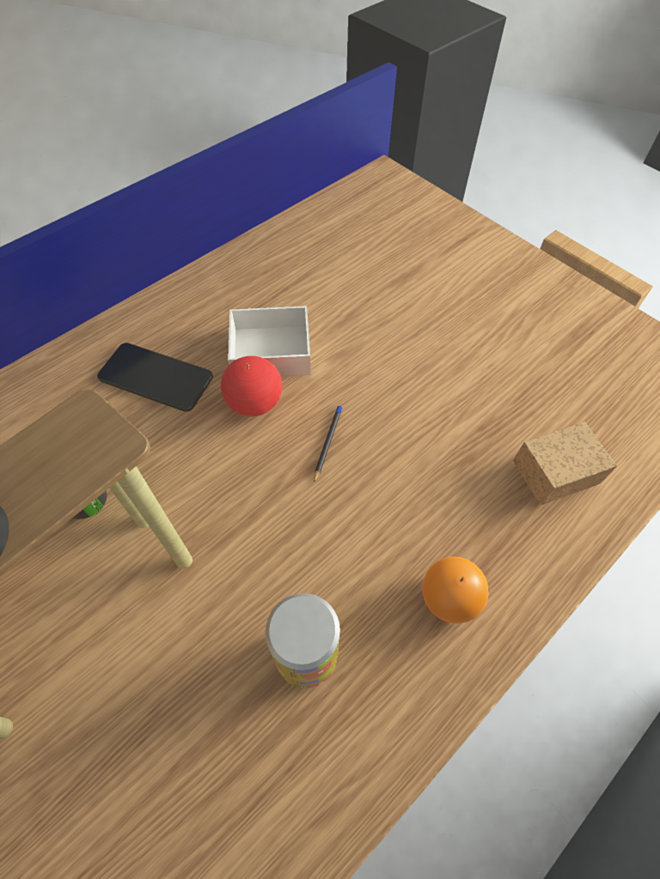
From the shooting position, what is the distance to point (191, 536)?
65.8cm

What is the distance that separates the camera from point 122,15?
3.11 metres

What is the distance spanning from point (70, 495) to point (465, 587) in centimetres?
38.2

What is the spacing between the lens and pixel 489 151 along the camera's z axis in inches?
96.20

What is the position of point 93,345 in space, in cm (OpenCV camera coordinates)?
(-34.9, -13.9, 81.2)

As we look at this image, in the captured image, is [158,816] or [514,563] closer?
[158,816]

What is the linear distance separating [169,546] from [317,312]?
17.26 inches

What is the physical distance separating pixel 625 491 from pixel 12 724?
737mm

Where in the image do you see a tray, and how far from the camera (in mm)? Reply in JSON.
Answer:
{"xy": [271, 337], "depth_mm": 818}

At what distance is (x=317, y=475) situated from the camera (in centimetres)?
69.6

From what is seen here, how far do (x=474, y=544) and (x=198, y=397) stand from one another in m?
0.41

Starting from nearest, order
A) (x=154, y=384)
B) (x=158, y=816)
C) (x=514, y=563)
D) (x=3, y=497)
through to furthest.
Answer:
(x=3, y=497)
(x=158, y=816)
(x=514, y=563)
(x=154, y=384)

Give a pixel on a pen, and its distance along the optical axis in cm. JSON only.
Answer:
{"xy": [327, 442], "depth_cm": 71.9}

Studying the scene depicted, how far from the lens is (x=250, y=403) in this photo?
0.70m

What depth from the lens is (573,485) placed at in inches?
25.94

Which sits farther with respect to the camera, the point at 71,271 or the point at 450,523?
the point at 71,271

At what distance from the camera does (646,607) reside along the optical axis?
140.2 cm

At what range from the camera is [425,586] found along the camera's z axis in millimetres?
585

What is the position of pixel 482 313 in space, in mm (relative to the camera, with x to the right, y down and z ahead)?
(235, -194, 850)
